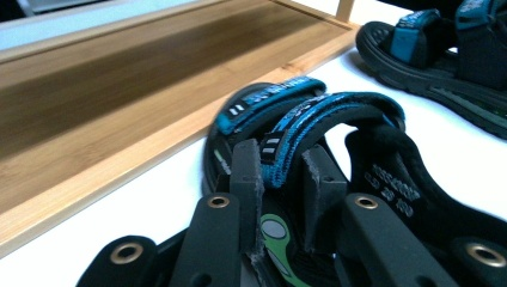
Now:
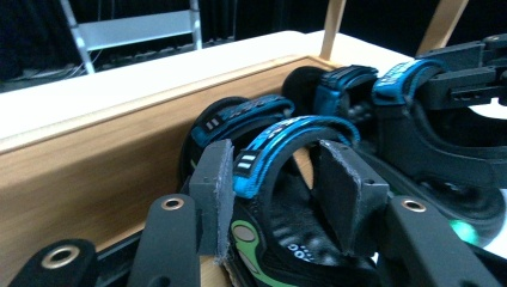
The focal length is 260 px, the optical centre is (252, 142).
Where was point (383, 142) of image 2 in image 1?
moved
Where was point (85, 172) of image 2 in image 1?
[27, 91]
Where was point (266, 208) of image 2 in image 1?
moved
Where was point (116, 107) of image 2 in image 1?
[57, 39]
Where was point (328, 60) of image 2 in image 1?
out of view
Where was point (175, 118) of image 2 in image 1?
[117, 47]
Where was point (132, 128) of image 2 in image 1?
[73, 56]
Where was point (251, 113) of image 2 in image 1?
moved
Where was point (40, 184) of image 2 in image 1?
out of view
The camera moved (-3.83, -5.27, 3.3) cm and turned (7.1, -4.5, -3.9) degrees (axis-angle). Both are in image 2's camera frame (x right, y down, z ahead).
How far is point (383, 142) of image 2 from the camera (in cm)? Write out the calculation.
Match in image 1: it moved, so can't triangulate
Estimated depth ~ 17.4 cm
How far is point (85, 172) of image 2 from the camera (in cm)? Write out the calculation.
Match in image 1: (27, 91)
Lens distortion: small
Without the rotation = (27, 91) rotated by (-7.1, 4.5, 3.9) degrees = (67, 113)
Parallax in y = 113 - 172 = -59 px
Pixels from centre = 113 - 142 = -29 px
Depth = (focal length * move down - pixels from centre * move ahead) / parallax = (260 * (-5.27) - (-29) * 3.3) / (-59) = (-1370.2 - (-95.7)) / (-59) = -1274.5 / (-59) = 21.6 cm
